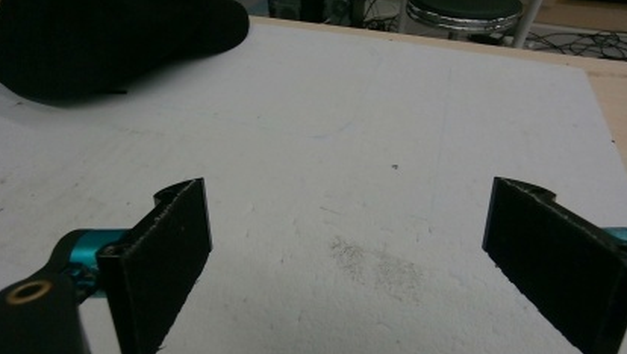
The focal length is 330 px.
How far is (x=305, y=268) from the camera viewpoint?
177mm

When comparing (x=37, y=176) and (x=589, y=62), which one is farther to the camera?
(x=589, y=62)

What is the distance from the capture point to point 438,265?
17.7 centimetres

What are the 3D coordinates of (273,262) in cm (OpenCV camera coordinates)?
(-2.2, 4.7, 18.0)

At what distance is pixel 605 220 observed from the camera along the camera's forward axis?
197mm

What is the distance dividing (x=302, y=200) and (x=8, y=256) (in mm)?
170

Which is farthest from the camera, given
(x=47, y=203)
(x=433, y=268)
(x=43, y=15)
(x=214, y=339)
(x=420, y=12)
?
(x=420, y=12)

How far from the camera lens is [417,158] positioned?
237mm

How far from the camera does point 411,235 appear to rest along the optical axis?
191 mm

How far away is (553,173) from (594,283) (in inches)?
7.71

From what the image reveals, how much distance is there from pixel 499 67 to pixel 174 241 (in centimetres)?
36.2

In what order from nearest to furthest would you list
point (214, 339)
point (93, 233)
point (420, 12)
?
point (93, 233) < point (214, 339) < point (420, 12)

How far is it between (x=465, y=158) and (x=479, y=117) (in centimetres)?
5.7

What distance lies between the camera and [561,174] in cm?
22.5

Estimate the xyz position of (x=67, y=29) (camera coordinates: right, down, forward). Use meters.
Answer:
(-0.201, -0.121, 0.266)

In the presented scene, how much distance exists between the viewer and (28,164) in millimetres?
239

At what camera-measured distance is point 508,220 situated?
0.09m

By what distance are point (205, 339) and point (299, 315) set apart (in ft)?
0.15

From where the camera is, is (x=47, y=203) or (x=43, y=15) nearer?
(x=47, y=203)

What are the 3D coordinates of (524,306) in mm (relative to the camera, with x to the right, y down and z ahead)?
(104, 64, 161)

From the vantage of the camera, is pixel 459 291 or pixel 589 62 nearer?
pixel 459 291

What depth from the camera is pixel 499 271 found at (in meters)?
0.17

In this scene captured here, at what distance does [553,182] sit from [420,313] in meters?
0.14
